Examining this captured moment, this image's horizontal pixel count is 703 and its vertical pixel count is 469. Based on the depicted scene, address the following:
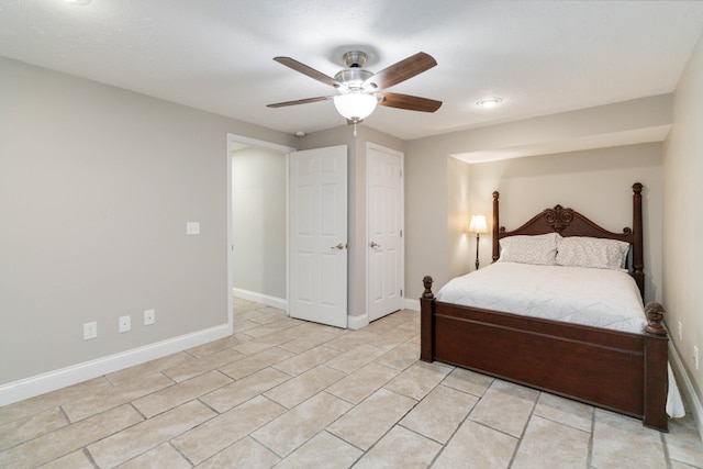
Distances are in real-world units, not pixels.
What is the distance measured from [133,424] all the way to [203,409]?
1.29 ft

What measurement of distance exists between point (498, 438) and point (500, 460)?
0.62 feet

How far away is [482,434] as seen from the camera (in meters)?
1.96

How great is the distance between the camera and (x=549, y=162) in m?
4.27

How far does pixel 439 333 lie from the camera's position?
2891 mm

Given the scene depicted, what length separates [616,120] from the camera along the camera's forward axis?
3.15 metres

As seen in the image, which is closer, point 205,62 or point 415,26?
point 415,26

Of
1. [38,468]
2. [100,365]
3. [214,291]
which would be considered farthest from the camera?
[214,291]

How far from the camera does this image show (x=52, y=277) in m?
2.48

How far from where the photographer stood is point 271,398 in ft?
7.71

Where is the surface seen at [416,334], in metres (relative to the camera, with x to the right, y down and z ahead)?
(0.71, 1.09, 3.64)

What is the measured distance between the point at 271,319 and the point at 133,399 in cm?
196

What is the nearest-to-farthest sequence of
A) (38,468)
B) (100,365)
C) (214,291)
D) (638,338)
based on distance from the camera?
(38,468) < (638,338) < (100,365) < (214,291)

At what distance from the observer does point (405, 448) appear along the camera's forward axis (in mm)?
1834

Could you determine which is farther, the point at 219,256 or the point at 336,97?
the point at 219,256

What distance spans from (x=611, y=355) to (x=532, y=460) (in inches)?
36.6

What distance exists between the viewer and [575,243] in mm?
3910

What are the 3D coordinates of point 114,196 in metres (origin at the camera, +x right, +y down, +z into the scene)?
(-1.98, -0.32, 2.80)

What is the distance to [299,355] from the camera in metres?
3.10

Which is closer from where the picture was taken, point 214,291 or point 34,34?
point 34,34

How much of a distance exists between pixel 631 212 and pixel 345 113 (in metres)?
3.62

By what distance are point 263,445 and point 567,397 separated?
2029mm

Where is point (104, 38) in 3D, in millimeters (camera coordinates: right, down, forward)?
(-1495, -1185, 2031)
